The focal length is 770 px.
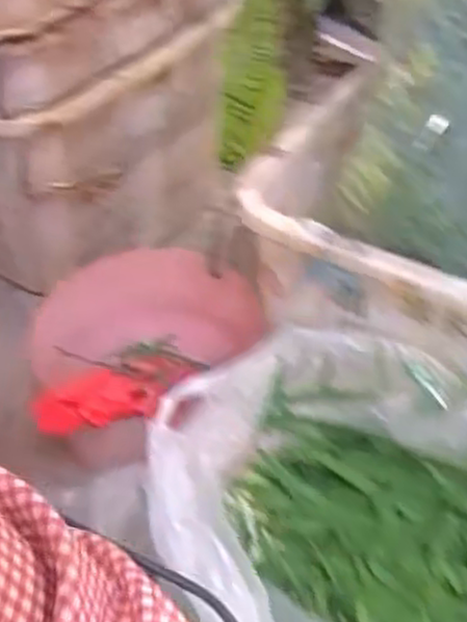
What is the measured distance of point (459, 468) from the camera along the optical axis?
592 mm

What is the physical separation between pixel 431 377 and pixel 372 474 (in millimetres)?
93

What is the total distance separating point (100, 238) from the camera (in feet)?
3.762

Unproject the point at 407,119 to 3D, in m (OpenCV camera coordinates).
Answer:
(0.178, -0.200, 0.817)

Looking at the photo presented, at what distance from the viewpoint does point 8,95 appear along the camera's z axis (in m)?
0.920

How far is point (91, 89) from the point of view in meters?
0.959

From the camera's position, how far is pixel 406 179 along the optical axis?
2.689 feet

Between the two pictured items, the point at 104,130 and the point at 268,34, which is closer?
the point at 104,130

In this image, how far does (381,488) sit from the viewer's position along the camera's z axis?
2.026 ft

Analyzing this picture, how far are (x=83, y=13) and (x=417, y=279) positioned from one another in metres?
0.496

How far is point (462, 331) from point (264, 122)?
2.785 feet

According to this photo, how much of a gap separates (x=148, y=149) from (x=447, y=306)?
0.556 metres

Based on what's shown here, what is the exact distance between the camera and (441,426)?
0.599m

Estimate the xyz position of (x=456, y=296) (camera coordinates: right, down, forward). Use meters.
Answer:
(0.194, -0.013, 0.699)

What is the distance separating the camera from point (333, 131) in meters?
0.957

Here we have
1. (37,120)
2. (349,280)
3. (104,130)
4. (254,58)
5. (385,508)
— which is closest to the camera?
(385,508)

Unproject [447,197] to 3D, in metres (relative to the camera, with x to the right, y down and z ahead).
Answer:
(0.216, -0.117, 0.805)

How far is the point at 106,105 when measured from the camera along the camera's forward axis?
3.240 feet

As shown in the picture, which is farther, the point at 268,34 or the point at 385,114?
the point at 268,34

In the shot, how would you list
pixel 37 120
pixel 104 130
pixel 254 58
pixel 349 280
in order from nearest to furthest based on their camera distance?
pixel 349 280 < pixel 37 120 < pixel 104 130 < pixel 254 58

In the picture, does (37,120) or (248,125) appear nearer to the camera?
(37,120)

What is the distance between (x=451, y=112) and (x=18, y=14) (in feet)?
1.584

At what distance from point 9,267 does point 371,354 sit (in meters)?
0.770
